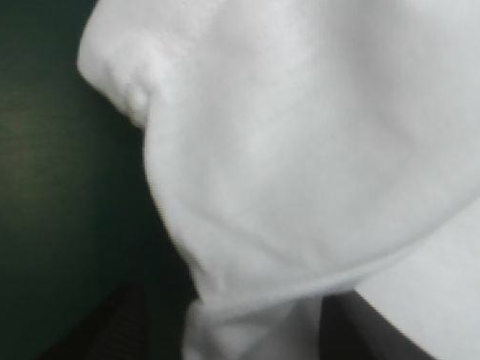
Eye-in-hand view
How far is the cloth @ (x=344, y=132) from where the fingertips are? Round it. 5 cm
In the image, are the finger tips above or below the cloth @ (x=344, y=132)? below
